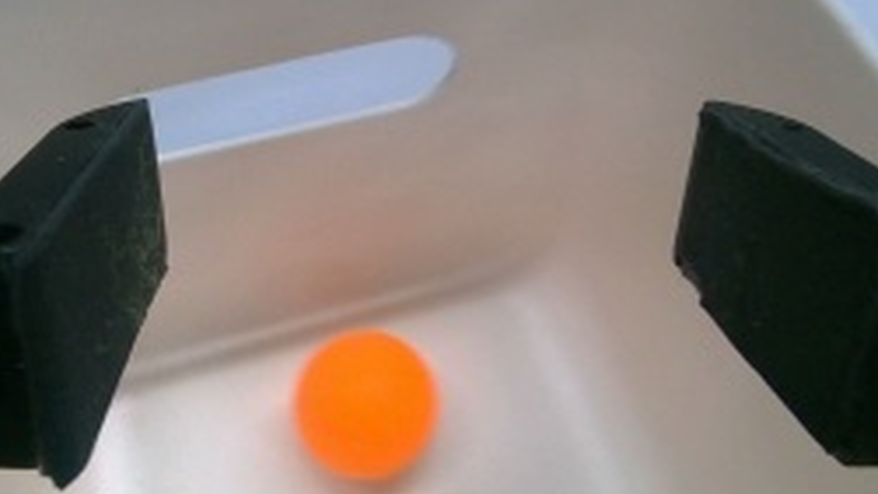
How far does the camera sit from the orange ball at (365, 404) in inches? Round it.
8
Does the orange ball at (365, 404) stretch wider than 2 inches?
no
